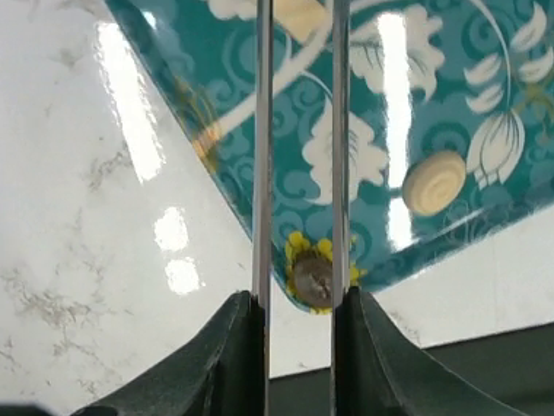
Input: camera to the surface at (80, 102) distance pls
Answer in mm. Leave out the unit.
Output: 293
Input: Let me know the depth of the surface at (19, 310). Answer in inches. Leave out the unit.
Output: 13.0
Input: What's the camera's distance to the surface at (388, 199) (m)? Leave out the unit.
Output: 0.314
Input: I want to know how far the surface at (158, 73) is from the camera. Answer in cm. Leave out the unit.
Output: 27.5
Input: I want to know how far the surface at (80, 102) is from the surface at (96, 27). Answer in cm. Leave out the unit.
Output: 3.8
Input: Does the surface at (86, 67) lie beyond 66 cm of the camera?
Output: No
